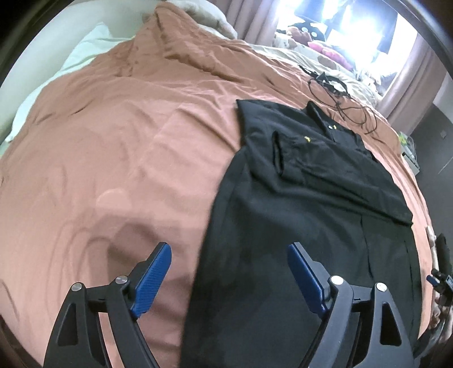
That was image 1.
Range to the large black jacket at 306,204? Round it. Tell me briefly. Looks like 24 centimeters.
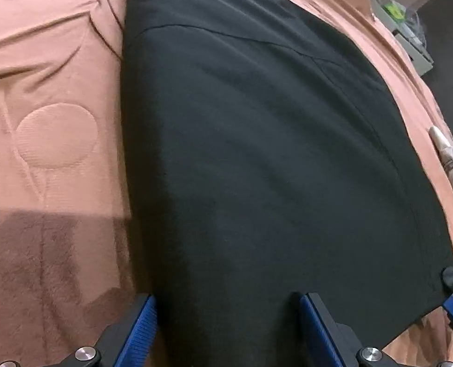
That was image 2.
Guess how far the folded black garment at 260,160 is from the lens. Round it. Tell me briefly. 16 centimeters.
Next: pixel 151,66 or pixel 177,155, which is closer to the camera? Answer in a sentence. Pixel 177,155 is nearer the lens.
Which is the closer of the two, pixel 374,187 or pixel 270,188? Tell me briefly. Pixel 270,188.
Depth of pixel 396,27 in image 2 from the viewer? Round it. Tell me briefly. Around 114 centimeters.
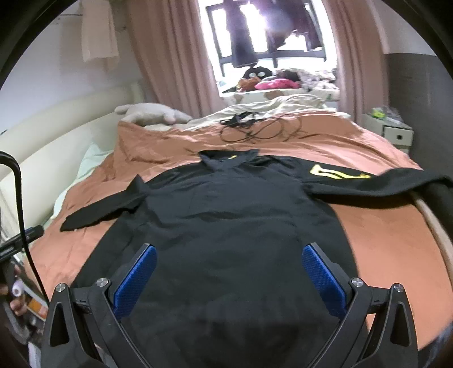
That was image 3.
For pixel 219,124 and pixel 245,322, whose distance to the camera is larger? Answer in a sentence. It would be pixel 219,124.
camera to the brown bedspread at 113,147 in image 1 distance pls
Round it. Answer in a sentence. The brown bedspread at 113,147 in image 1 sits about 24 centimeters away.
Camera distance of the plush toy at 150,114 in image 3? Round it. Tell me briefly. Close to 105 centimeters.
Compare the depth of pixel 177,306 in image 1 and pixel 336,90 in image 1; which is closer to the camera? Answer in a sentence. That would be pixel 177,306 in image 1.
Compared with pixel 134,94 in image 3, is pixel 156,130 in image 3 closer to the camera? yes
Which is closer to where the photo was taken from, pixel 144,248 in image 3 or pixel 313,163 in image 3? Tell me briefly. Should be pixel 144,248 in image 3.
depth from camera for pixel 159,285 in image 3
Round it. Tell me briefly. 26 centimeters.
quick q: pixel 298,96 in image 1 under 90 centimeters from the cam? yes
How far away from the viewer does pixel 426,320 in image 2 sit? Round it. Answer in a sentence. That's 23 centimeters.
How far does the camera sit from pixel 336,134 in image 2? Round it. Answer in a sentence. It's about 20 centimeters away.
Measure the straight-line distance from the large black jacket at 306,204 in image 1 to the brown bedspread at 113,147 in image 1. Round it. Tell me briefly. ~32 centimeters
